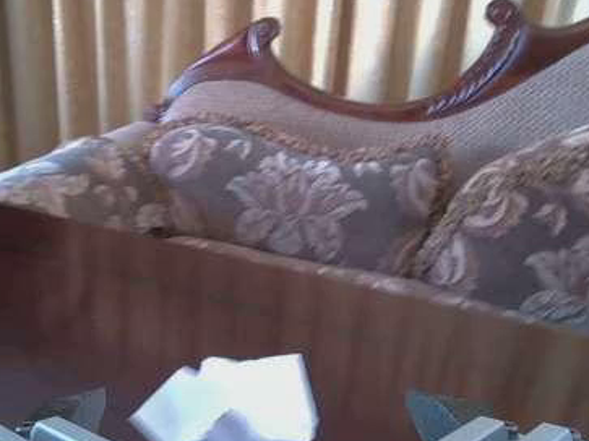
**Locate the white scrap and estimate the distance from the camera (metres).**
(226,402), 0.31 meters

**Depth-wise, which is further back, point (372,355) or point (253,67)?**
point (253,67)

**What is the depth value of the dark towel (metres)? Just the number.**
not in the image

